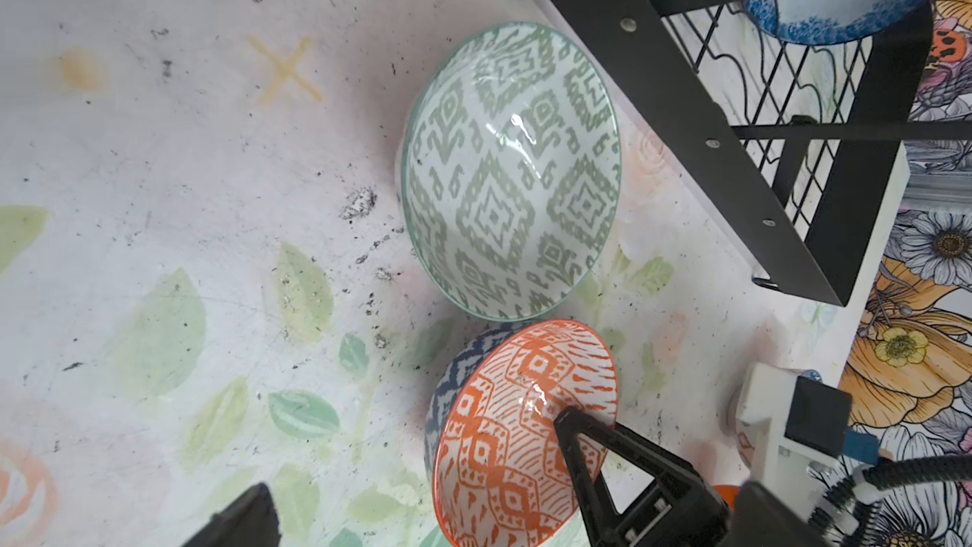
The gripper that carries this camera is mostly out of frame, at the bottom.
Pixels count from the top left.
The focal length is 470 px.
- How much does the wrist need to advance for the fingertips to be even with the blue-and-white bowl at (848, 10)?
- 324 mm
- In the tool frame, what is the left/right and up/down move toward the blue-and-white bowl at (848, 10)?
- Right by 263 mm / up by 81 mm
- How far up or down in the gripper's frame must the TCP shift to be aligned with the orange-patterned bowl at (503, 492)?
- Down by 144 mm
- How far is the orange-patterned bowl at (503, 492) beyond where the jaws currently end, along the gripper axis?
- 115 mm
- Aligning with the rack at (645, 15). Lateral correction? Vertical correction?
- Right by 67 mm / up by 82 mm
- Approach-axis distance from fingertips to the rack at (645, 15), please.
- 174 mm
